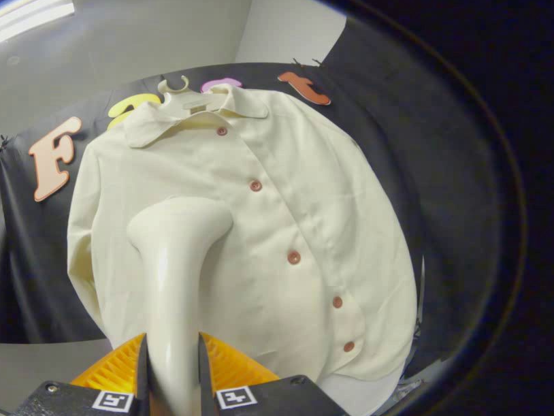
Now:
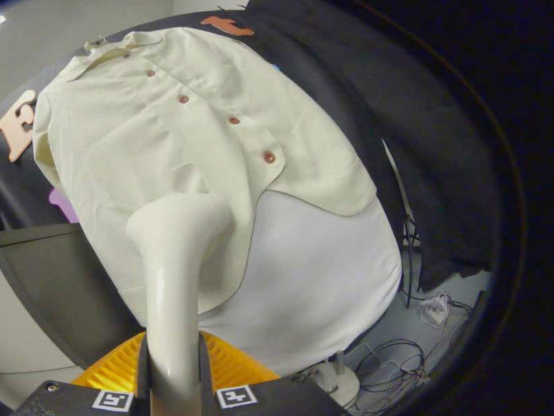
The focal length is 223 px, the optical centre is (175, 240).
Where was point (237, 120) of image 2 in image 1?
[339, 294]
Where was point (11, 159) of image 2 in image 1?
[36, 198]
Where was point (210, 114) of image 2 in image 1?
[317, 284]
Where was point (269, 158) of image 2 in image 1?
[349, 343]
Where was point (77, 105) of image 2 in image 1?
[140, 200]
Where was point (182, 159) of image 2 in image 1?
[267, 340]
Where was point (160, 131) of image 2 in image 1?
[253, 296]
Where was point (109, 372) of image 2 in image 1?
on the gripper
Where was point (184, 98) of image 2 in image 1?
[293, 248]
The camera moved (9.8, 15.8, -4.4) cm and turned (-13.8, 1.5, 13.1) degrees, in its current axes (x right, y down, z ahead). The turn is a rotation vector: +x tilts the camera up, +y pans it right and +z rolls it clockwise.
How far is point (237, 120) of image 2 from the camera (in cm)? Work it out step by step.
Match in image 1: (339, 294)
Lens distortion: too large to triangulate
Estimated depth ≈ 24.1 cm
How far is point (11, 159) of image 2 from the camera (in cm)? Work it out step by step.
Match in image 1: (36, 198)
Lens distortion: too large to triangulate
Estimated depth ≈ 64.9 cm
